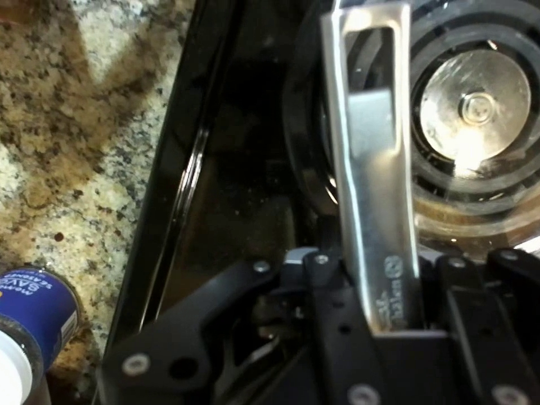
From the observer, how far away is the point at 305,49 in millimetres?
202

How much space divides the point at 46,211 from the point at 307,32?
0.679ft

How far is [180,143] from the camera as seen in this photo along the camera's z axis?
0.680ft

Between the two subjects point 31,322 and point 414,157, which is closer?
point 414,157

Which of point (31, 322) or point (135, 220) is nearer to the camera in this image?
point (31, 322)

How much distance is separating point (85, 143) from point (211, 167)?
10.4cm

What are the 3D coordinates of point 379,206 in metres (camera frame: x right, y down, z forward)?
(0.033, 0.001, 0.123)

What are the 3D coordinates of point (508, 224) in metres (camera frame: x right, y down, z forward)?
(0.126, 0.011, 0.221)

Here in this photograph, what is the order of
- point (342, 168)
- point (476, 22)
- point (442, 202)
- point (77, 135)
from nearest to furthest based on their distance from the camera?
point (342, 168), point (476, 22), point (442, 202), point (77, 135)

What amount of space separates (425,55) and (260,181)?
10.1 centimetres

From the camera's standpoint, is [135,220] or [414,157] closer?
[414,157]

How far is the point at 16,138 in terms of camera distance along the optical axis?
0.264 meters

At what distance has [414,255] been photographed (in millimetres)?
125

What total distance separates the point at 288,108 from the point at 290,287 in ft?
0.381

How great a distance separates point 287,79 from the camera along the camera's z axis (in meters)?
0.207

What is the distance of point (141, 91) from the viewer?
0.850 feet

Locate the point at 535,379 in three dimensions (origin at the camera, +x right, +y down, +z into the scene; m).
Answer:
(0.047, 0.032, 0.074)

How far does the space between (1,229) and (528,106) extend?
326mm

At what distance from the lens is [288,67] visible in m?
0.206

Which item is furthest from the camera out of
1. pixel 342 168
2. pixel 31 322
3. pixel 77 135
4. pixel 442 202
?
pixel 77 135

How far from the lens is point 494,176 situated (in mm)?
214

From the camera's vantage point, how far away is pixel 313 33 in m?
0.198

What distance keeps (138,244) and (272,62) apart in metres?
0.118
